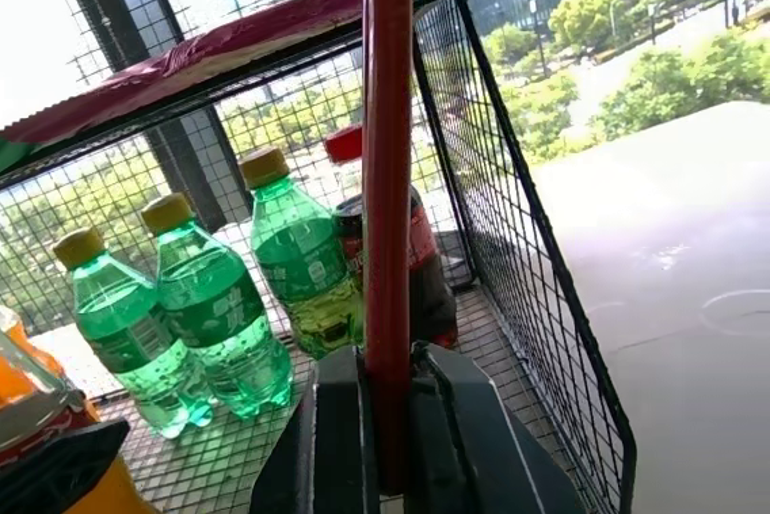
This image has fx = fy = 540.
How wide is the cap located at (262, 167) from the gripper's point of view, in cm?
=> It measures about 2.8 centimeters.
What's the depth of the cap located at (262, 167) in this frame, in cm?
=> I'd estimate 33.9 centimeters.
